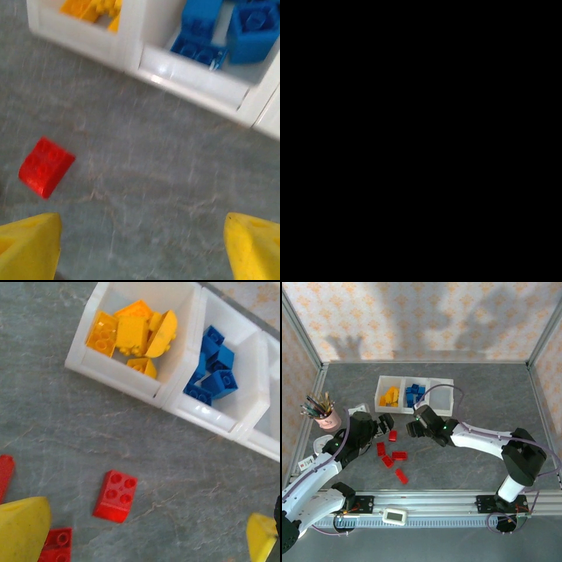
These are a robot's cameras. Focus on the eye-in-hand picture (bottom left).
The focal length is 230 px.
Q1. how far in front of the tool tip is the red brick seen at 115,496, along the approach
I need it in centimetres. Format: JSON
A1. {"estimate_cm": 10}

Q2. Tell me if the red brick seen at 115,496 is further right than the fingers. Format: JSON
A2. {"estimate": false}

